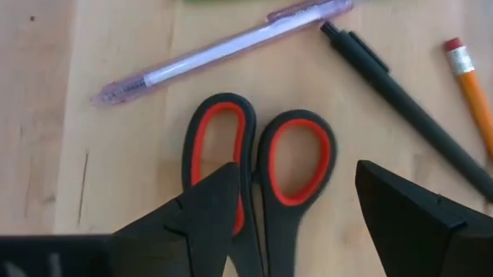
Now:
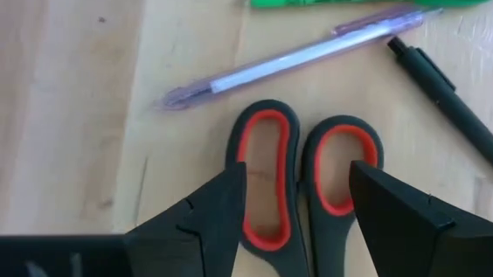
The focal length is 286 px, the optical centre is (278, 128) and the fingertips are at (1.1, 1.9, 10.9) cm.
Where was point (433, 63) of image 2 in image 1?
[366, 46]
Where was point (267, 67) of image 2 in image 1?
[202, 57]
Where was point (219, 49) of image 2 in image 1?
[154, 42]
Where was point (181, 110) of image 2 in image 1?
[118, 104]
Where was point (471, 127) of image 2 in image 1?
[407, 106]
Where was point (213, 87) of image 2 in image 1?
[149, 80]
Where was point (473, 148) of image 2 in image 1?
[410, 126]
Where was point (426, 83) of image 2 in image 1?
[360, 65]
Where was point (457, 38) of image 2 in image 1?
[390, 20]
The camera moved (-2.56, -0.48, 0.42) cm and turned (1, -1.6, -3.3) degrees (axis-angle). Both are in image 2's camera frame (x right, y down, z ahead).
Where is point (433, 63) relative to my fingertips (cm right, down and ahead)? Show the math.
In image 1: (366, 46)
Lens distortion: small
Corrected for the turn = (366, 46) rotated by (-1, 1.6, 3.3) degrees = (379, 56)
Shift in x = 379 - 433 = -54 px
Pixels from centre = 379 - 278 = 101 px
Depth = (focal length × move right - pixels from centre × move ahead) / shift = (286 × (-2.56) - 101 × 0.42) / (-54) = (-732.16 - 42.42) / (-54) = -774.58 / (-54) = 14.3 cm
Right of the camera ≈ 7.9 cm
Down from the camera ≈ -3.3 cm
Offset = (right, down, depth) - fingertips = (7.9, -3.3, 14.3) - (1.1, 1.9, 10.9) = (6.8, -5.2, 3.4) cm
Between the fingers? no
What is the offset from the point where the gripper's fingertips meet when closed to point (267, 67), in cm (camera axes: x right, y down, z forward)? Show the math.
In image 1: (202, 57)
Lens distortion: small
Corrected for the turn = (202, 57) rotated by (-1, 1.6, 3.3) degrees = (215, 59)
Shift in x = 215 - 267 = -52 px
Pixels from centre = 215 - 278 = -63 px
Depth = (focal length × move right - pixels from centre × move ahead) / shift = (286 × (-2.56) - (-63) × 0.42) / (-52) = (-732.16 - (-26.46)) / (-52) = -705.7 / (-52) = 13.6 cm
Right of the camera = (x - centre x) × depth / focal length = (267 - 278) × 13.6 / 286 = -0.5 cm
Down from the camera = (y - centre y) × depth / focal length = (67 - 128) × 13.6 / 286 = -2.9 cm
Offset = (right, down, depth) - fingertips = (-0.5, -2.9, 13.6) - (1.1, 1.9, 10.9) = (-1.6, -4.8, 2.7) cm
Between the fingers? no
